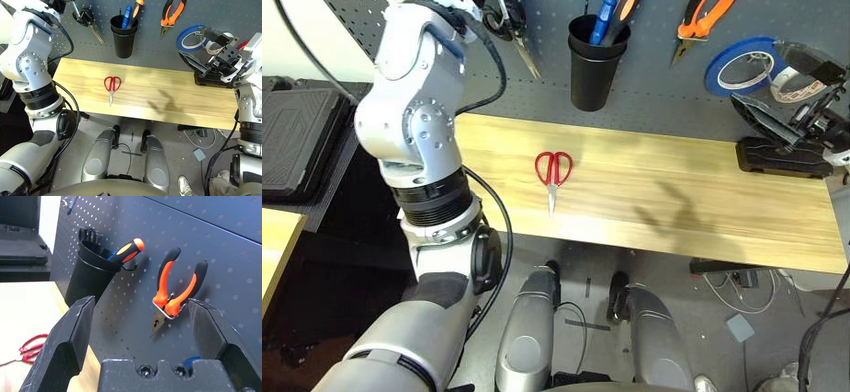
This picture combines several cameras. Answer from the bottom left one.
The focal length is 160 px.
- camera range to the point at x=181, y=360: 0.259m.
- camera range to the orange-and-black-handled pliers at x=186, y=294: 0.215m.
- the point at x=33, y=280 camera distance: 0.900m.
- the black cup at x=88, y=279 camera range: 0.277m.
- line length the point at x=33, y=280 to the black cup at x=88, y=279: 0.779m.
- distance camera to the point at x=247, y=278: 0.190m.
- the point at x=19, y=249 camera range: 0.872m.
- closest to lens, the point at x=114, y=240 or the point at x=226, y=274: The point at x=226, y=274.
